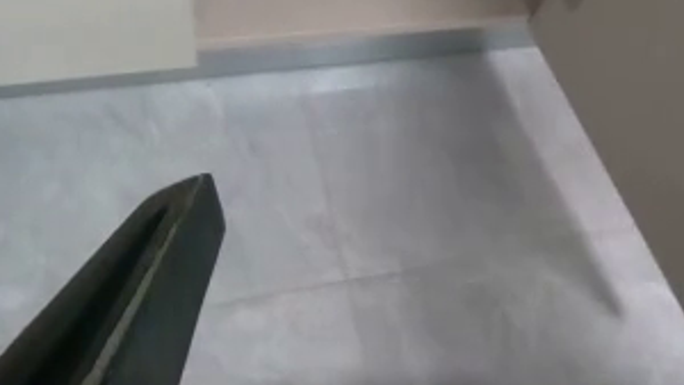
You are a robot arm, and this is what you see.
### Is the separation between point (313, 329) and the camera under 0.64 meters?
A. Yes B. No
B

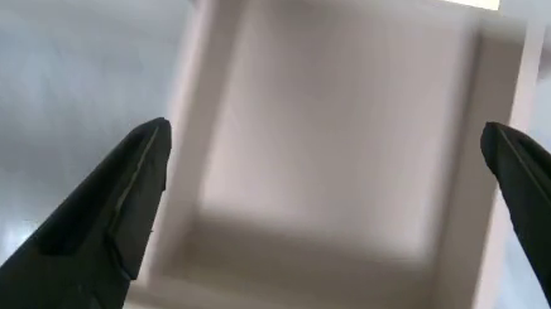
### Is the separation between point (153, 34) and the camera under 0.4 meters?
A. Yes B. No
B

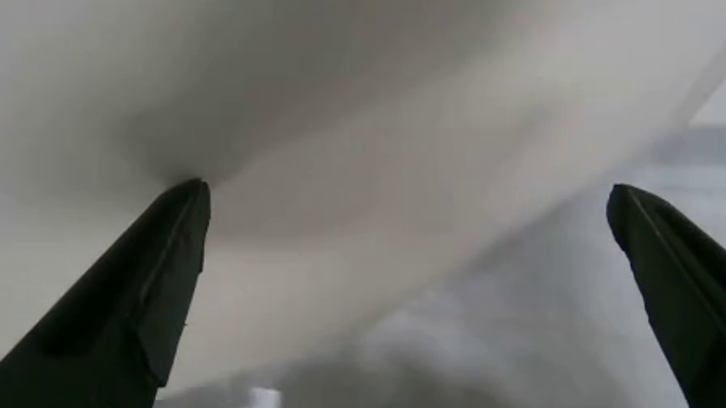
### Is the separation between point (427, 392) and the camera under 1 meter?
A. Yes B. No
A

